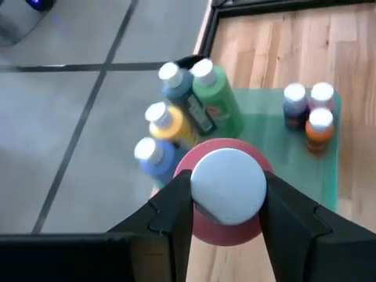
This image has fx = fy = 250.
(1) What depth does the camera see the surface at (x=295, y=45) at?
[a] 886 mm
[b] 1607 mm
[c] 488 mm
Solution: c
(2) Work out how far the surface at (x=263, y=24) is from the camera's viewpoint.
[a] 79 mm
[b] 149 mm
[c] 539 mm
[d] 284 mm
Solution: c
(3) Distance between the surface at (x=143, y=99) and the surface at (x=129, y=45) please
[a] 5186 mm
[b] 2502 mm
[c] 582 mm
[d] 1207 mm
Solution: c
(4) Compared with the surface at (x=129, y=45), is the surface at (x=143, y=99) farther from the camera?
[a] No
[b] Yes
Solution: a
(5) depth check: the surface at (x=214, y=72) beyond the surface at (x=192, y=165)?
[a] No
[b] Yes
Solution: b
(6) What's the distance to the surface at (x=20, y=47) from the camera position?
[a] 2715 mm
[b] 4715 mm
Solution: a
